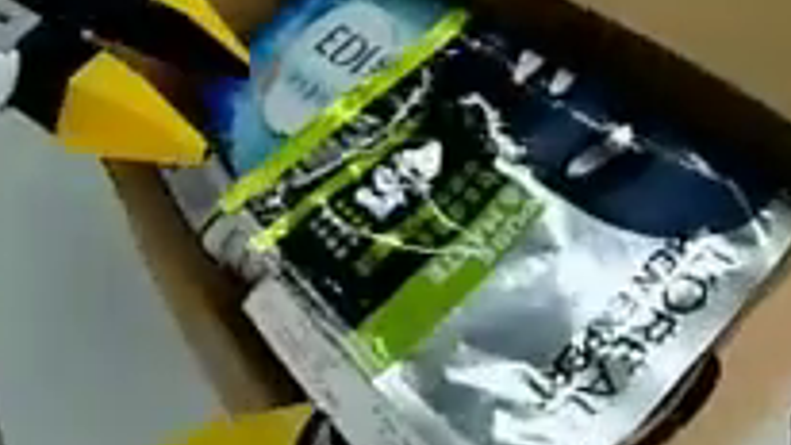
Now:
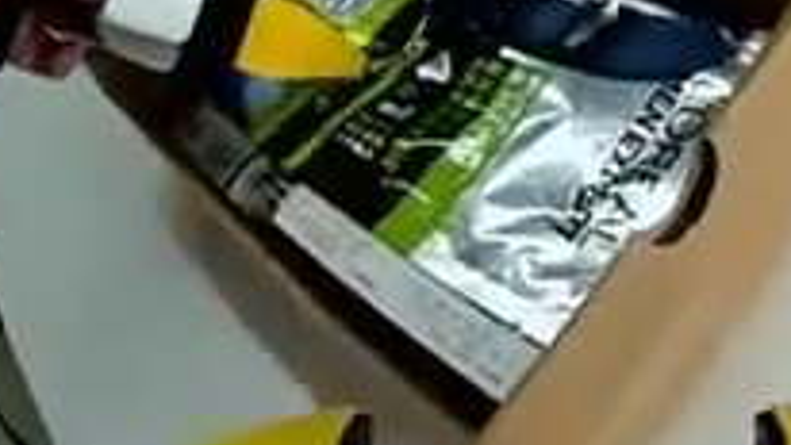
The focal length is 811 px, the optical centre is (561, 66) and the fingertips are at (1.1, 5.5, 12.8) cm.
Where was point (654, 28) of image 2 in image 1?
[666, 173]
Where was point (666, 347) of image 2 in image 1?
out of view
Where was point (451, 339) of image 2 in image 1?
out of view
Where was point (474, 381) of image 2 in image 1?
out of view
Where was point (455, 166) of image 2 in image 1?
[433, 288]
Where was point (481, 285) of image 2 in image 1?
[449, 434]
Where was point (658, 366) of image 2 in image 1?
out of view
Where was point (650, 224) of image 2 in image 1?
[630, 425]
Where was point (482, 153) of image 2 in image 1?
[463, 280]
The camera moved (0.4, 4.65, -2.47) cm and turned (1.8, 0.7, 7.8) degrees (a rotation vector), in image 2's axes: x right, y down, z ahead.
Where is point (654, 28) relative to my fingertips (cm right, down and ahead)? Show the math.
In image 1: (666, 173)
Lens distortion: small
Without the rotation = (666, 173) rotated by (-1.8, -0.7, -7.8) degrees = (672, 184)
Parallax in y = 184 − 28 = 156 px
Pixels from centre = 184 − 66 = 118 px
Depth = (focal length × move down − pixels from centre × move ahead) ÷ parallax = (811 × 4.65 − 118 × (-2.47)) ÷ 156 = (3771.15 − (-291.46)) ÷ 156 = 4062.61 ÷ 156 = 26.0 cm
Right of the camera = (x − centre x) × depth ÷ focal length = (654 − 561) × 26.0 ÷ 811 = 3.0 cm
Down from the camera = (y − centre y) × depth ÷ focal length = (28 − 66) × 26.0 ÷ 811 = -1.2 cm
Offset = (right, down, depth) − fingertips = (3.0, -1.2, 26.0) − (1.1, 5.5, 12.8) = (1.9, -6.7, 13.2) cm
Between the fingers? no
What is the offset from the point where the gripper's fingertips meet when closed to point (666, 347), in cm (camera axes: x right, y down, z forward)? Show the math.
In image 1: out of view, so can't triangulate
Depth by eye ≈ 21.2 cm
Right of the camera ≈ 2.9 cm
Down from the camera ≈ 7.7 cm
Offset = (right, down, depth) − fingertips = (2.9, 7.7, 21.2) − (1.1, 5.5, 12.8) = (1.8, 2.2, 8.4) cm
Between the fingers? no
